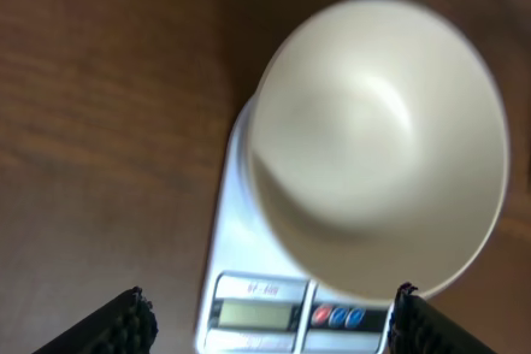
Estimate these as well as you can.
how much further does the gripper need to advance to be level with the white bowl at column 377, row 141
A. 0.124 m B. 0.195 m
B
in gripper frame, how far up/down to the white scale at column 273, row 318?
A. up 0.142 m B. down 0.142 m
B
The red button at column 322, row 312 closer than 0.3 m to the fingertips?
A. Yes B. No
A
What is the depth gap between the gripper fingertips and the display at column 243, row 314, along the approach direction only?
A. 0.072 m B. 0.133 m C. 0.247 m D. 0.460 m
B
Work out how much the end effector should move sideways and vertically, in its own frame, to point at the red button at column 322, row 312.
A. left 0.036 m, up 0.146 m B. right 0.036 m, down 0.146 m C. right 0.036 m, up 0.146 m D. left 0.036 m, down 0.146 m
B
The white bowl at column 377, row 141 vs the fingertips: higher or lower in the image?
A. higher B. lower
A
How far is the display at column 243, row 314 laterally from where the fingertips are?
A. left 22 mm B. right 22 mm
A
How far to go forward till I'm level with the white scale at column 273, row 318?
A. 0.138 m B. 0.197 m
A
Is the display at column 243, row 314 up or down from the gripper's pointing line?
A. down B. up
A
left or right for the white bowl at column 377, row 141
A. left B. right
B
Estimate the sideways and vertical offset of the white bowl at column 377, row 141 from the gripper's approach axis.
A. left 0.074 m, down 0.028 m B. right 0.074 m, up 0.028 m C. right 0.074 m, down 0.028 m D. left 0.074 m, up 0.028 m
C
